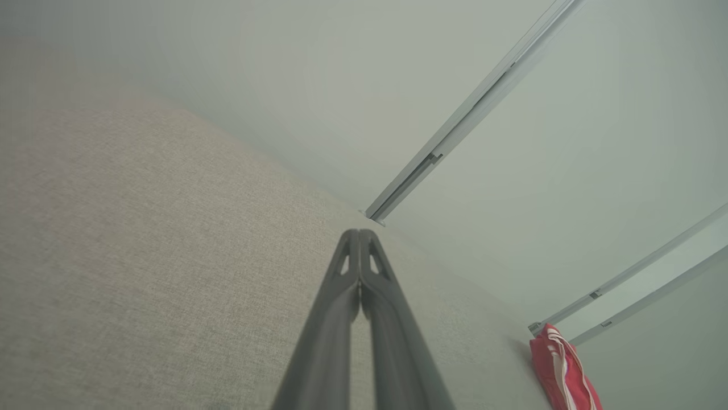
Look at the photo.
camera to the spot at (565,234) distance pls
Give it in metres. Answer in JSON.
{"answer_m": 0.966}
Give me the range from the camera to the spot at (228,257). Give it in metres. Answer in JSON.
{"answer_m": 0.237}
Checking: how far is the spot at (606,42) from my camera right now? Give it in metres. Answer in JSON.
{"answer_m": 0.627}
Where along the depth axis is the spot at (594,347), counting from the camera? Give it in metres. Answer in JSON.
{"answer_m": 1.019}
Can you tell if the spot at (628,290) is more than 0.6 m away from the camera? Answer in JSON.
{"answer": true}
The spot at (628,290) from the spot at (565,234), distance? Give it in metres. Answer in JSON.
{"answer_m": 0.427}
